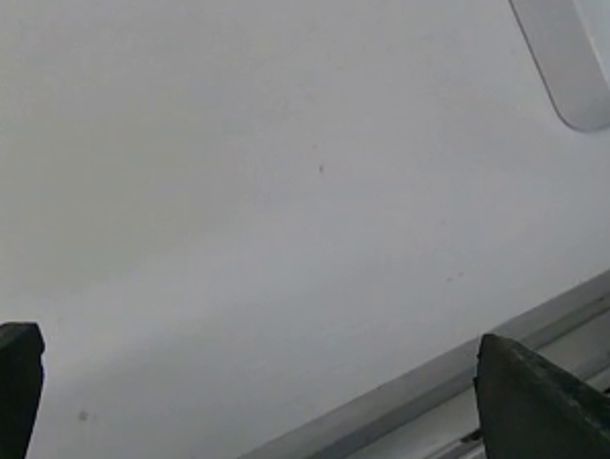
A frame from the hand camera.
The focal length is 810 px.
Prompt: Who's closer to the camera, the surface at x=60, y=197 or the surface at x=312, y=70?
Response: the surface at x=60, y=197

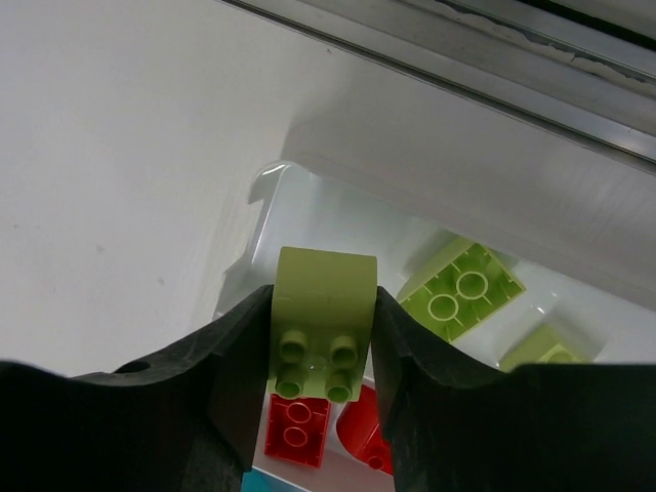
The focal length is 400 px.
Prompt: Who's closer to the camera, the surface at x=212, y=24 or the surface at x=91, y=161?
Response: the surface at x=212, y=24

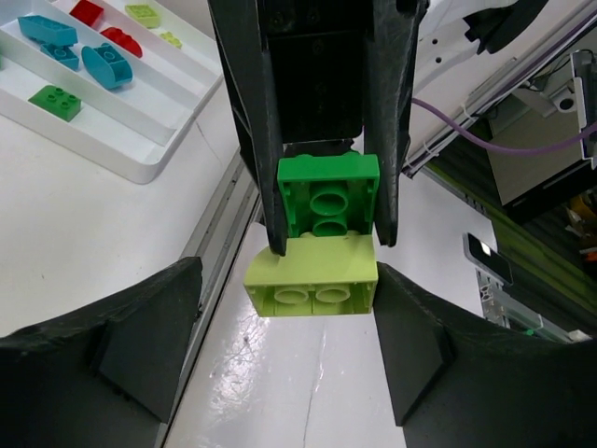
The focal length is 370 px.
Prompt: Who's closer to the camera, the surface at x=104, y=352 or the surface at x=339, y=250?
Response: the surface at x=104, y=352

